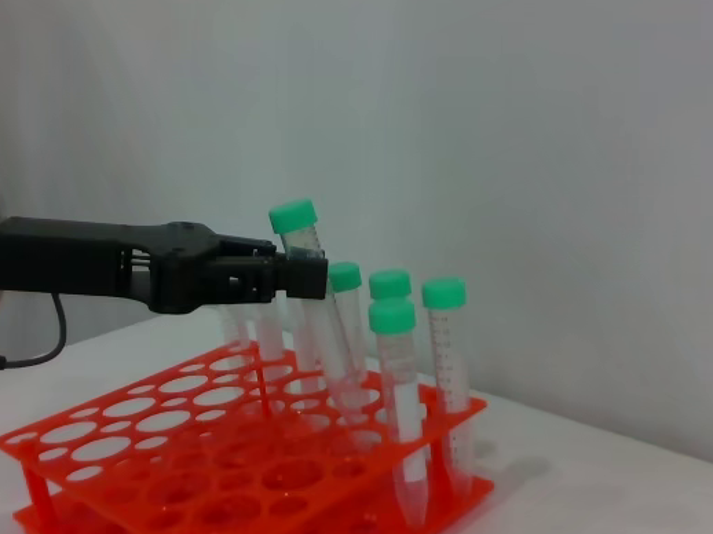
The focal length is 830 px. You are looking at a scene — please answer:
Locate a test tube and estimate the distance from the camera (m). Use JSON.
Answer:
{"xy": [298, 218], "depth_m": 0.387}

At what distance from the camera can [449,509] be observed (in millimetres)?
418

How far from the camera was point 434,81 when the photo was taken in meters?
0.534

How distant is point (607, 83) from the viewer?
0.450m

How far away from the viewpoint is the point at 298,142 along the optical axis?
2.124 feet

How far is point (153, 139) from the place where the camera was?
0.800 metres

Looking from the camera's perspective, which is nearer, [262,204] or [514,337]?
[514,337]

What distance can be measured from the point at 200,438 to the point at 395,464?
4.34 inches

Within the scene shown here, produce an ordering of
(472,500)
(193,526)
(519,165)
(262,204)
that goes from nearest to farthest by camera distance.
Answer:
(193,526) → (472,500) → (519,165) → (262,204)

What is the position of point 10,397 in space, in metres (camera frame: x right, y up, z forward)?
(-0.270, -0.102, 0.654)

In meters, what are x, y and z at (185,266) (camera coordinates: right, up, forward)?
(-0.071, 0.000, 0.347)

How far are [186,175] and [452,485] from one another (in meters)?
0.450

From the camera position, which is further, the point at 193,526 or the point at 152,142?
the point at 152,142

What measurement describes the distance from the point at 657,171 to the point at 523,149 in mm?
84

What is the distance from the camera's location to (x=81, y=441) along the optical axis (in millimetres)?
428

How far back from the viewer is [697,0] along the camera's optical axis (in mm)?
407

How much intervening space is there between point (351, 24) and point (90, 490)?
0.350 m

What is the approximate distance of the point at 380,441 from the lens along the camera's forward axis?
41.6 cm

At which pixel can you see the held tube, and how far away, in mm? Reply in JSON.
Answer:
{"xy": [392, 366], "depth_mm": 379}
